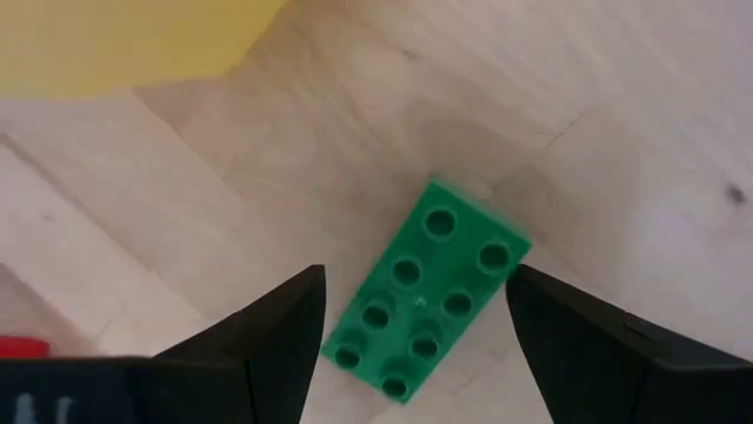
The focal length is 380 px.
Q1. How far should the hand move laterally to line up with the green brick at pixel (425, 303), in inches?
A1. right 0.1 inches

